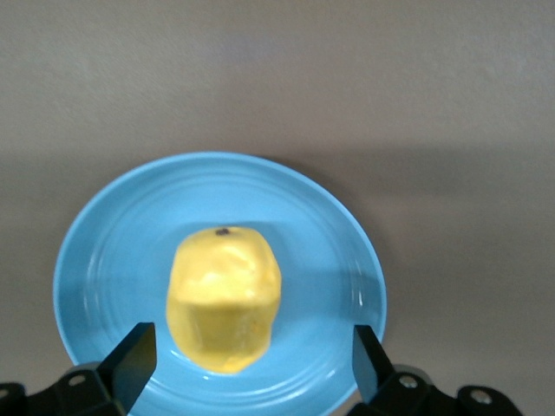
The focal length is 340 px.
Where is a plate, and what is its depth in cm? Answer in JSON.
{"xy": [105, 261], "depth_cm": 20.8}
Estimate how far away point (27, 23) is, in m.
0.18
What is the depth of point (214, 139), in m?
0.20
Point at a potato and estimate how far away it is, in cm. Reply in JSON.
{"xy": [224, 295], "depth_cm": 16.7}
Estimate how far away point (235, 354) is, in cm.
18.1
